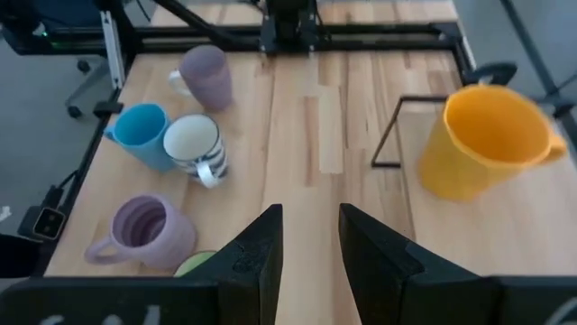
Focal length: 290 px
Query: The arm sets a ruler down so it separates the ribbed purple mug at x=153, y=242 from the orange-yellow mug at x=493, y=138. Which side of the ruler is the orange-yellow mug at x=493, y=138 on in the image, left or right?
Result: Right.
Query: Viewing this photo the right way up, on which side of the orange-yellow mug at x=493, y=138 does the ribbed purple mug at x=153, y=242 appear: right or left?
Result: Left.
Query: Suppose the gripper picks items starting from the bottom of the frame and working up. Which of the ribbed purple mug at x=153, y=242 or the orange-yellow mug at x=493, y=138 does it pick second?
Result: The orange-yellow mug.
